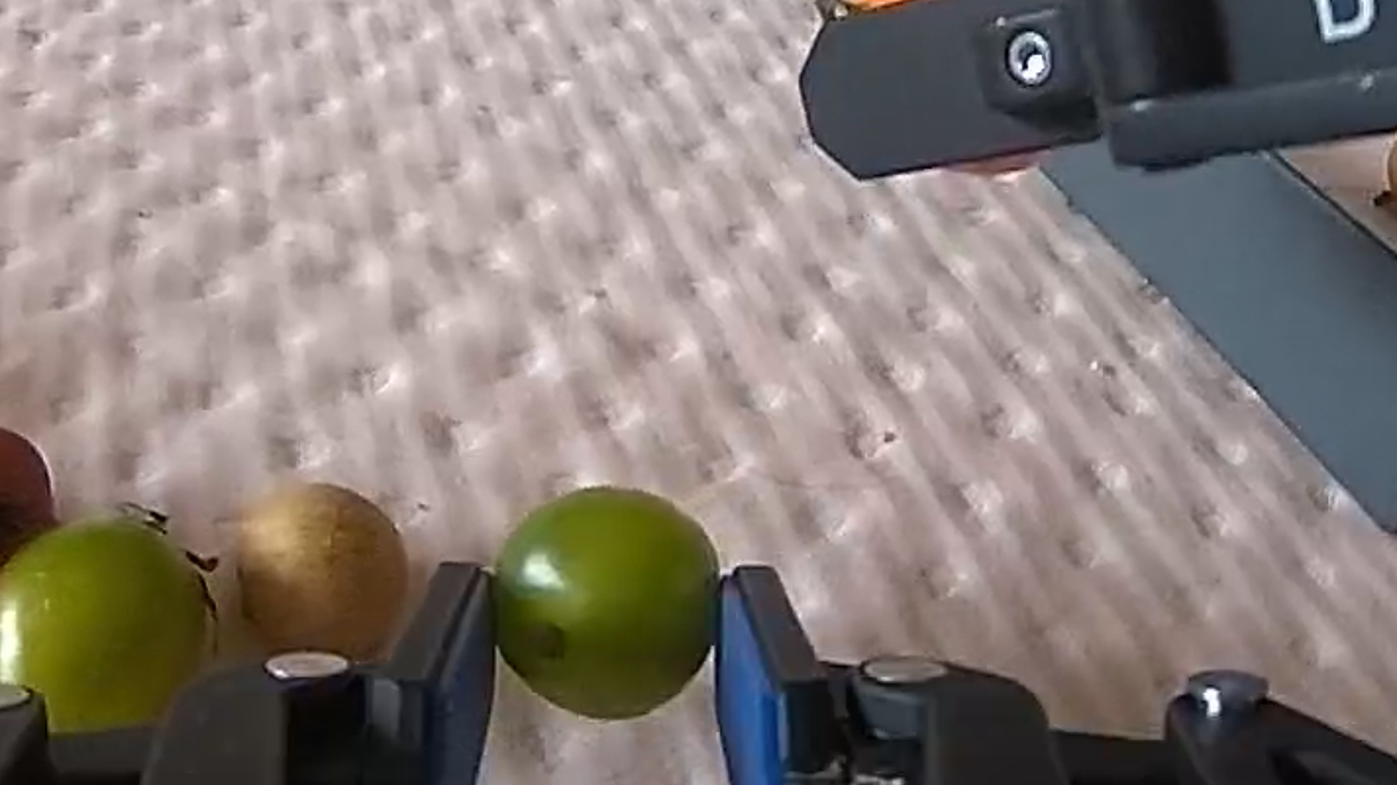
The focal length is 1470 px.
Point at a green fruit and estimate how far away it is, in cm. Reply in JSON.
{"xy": [605, 583], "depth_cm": 14.2}
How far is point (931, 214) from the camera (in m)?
0.290
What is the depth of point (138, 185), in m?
0.279
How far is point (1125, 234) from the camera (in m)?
0.278
